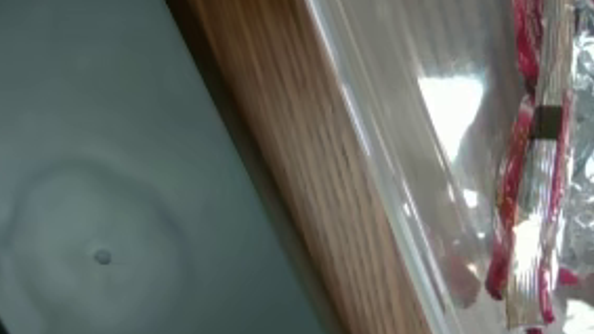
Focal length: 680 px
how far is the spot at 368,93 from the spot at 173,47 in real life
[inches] Looks like 3.1 in.
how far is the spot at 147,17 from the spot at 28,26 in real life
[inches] Looks like 2.0 in.
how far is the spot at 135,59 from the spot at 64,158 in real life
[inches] Looks like 2.2 in.
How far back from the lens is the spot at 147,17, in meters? The depth is 0.262 m.
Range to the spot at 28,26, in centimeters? I'd estimate 27.0 cm.
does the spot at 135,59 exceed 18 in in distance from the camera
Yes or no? no
